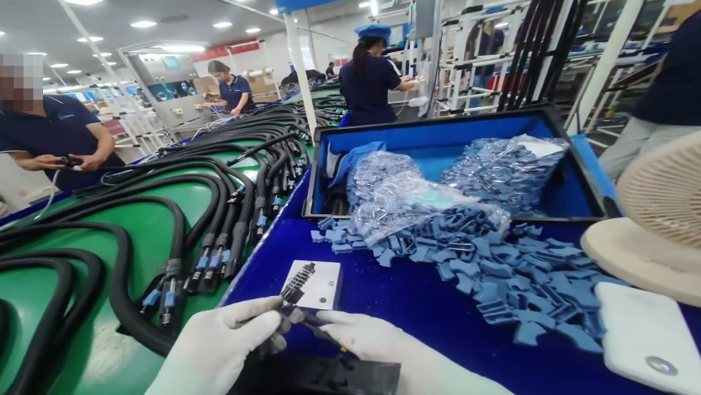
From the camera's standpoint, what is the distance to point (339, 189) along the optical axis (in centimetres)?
79.1

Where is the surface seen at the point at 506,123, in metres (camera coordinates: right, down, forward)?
(0.423, -0.271, 0.796)

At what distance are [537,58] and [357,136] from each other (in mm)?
1697

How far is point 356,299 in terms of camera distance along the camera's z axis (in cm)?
43.5

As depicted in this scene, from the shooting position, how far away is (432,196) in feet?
1.980

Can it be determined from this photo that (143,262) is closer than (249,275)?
No

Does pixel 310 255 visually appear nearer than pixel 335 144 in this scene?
Yes

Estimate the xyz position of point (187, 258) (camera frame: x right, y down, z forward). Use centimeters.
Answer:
(-42.2, 20.8, 59.3)

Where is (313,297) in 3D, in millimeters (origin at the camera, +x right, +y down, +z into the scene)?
(-60, 205, 389)

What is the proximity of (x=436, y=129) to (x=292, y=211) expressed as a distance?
1.840 ft

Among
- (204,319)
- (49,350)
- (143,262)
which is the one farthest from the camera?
(143,262)

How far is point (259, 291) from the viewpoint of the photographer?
1.500 feet

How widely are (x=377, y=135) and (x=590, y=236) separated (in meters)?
0.650

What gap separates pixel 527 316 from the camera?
15.49 inches

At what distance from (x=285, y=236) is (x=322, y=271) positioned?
7.97 inches

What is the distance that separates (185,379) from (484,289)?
16.26 inches

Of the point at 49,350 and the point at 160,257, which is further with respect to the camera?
the point at 160,257

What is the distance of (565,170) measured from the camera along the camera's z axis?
28.06 inches

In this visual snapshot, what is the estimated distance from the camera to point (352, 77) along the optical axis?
1789mm

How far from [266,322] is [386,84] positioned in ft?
7.272

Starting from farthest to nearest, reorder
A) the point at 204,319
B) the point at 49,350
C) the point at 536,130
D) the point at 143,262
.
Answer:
1. the point at 536,130
2. the point at 143,262
3. the point at 49,350
4. the point at 204,319

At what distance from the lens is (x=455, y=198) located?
0.609m

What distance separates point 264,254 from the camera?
0.555 metres
